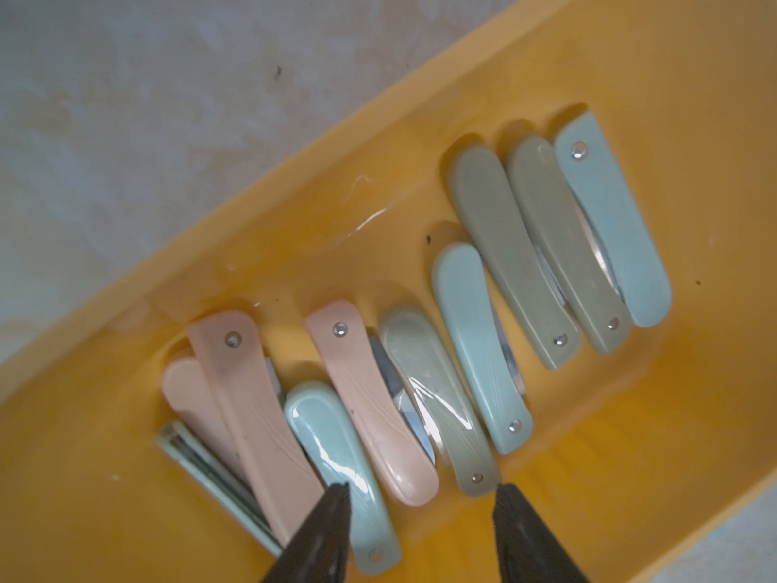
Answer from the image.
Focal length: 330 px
Give me the side offset to the olive knife near (445, 403), measured from the fingertips. -> The lateral move that lines the hand up with the olive knife near (445, 403) is 0.6 inches to the right.
how far till the fingertips are even with the box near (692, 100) -> In the gripper's forward direction, the gap from the tips to the box measures 2.3 inches.
The pink knife near (380, 419) within 3.6 inches of the fingers' ends? Answer yes or no. -> Yes.
I need to point straight at the box. How much left/right, how much up/down? -> Before approaching the box, the arm must first move 3.5 inches to the right and 3.7 inches up.
Along the direction of approach, how far does the pale blue knife near (339, 465) lie ahead of the tips? -> The approach depth from the fingertips to the pale blue knife near (339, 465) is about 1.2 inches.
